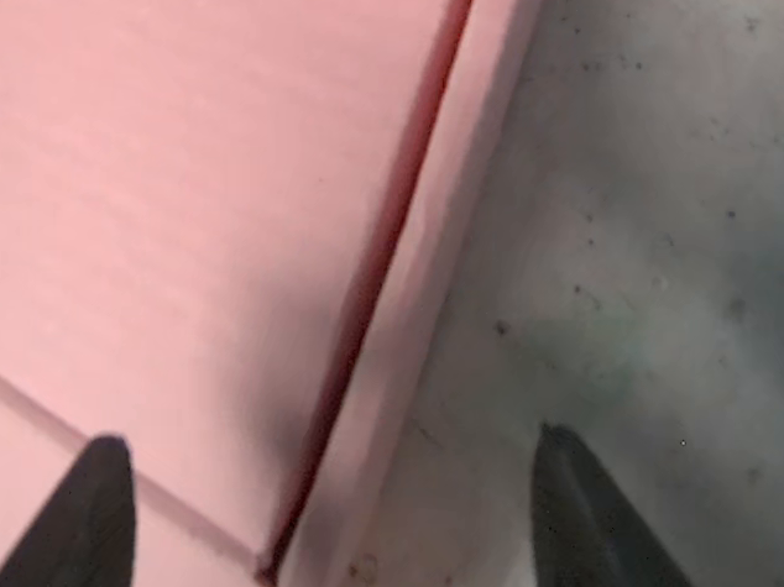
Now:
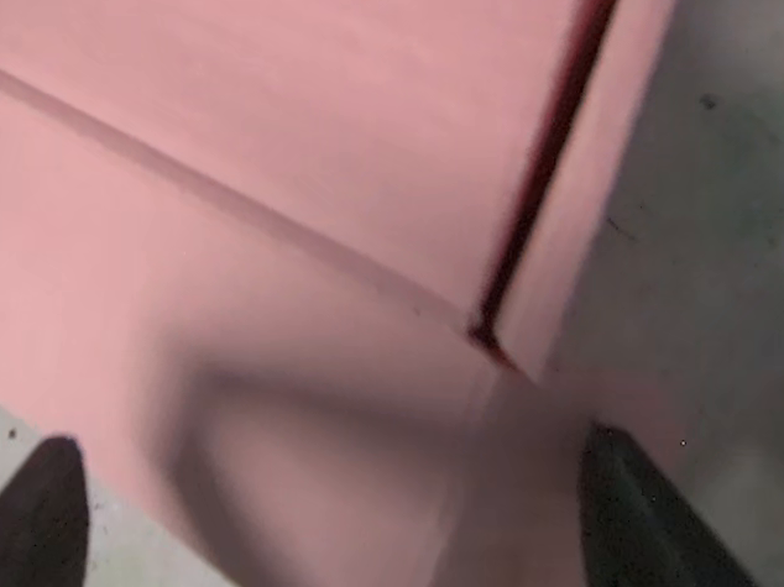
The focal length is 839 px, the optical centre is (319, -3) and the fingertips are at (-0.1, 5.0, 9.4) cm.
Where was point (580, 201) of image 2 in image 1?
[344, 466]
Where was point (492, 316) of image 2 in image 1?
[278, 560]
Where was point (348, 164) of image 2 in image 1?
[170, 420]
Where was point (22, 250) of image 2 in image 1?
out of view
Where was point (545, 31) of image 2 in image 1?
[324, 319]
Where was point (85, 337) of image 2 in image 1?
out of view
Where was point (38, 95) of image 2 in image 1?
out of view
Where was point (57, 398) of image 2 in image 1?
out of view
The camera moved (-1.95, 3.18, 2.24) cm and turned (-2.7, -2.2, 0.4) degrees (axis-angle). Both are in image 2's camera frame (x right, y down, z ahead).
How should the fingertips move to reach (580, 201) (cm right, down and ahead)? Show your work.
Same point in image 1: (344, 466)
Lens distortion: small, but non-square pixels can throw off triangulation
Estimated depth ≈ 8.8 cm
Right of the camera ≈ 2.7 cm
Down from the camera ≈ 2.0 cm
Offset = (right, down, depth) − fingertips = (2.7, 2.0, 8.8) − (-0.1, 5.0, 9.4) = (2.8, -3.0, -0.6) cm
Between the fingers? no
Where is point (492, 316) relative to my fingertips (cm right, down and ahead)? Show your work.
Same point in image 1: (278, 560)
Lens distortion: small, but non-square pixels can throw off triangulation
Estimated depth ≈ 9.1 cm
Right of the camera ≈ 1.9 cm
Down from the camera ≈ 3.2 cm
Offset = (right, down, depth) − fingertips = (1.9, 3.2, 9.1) − (-0.1, 5.0, 9.4) = (2.0, -1.8, -0.3) cm
Between the fingers? maybe
